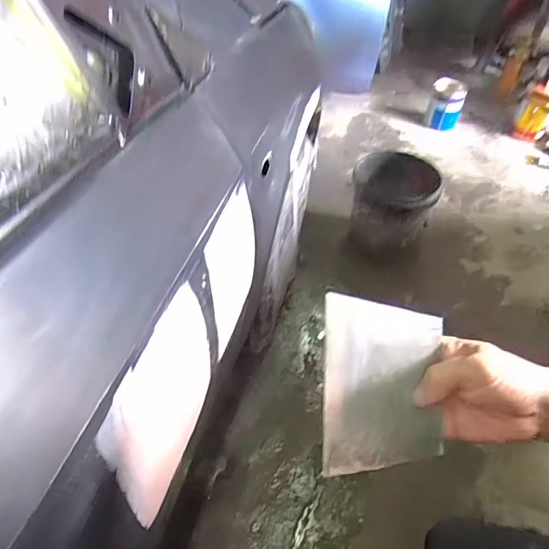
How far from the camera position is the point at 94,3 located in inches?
16.47

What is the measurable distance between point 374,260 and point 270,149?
3.188 feet

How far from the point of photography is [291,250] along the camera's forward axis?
1.40 m

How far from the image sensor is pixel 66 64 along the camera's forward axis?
0.39 m

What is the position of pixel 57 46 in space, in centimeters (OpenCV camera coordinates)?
(-19.1, -20.1, 38.2)

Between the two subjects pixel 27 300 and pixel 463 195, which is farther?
pixel 463 195

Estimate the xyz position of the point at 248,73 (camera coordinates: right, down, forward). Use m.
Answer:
(-0.060, -0.465, 1.008)

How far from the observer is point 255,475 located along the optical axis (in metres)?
1.16

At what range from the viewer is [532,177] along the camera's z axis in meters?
2.00

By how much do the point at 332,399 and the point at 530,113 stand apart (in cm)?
229.5

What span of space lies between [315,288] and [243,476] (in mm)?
716

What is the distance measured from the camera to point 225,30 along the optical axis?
2.740 ft

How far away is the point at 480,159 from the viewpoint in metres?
2.12

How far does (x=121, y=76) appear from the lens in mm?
480

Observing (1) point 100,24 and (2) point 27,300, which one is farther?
(2) point 27,300

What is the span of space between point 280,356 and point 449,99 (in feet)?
5.12

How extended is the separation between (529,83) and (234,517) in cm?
239.2

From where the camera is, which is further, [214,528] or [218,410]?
[218,410]

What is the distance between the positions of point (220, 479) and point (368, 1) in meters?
2.10

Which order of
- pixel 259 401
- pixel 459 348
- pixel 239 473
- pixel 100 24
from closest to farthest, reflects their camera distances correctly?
pixel 459 348
pixel 100 24
pixel 239 473
pixel 259 401

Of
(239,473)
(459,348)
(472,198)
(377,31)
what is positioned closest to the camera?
(459,348)

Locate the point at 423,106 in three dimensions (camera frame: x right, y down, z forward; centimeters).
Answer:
(84.9, -95.4, 247.4)

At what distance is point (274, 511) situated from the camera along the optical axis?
1.09 metres
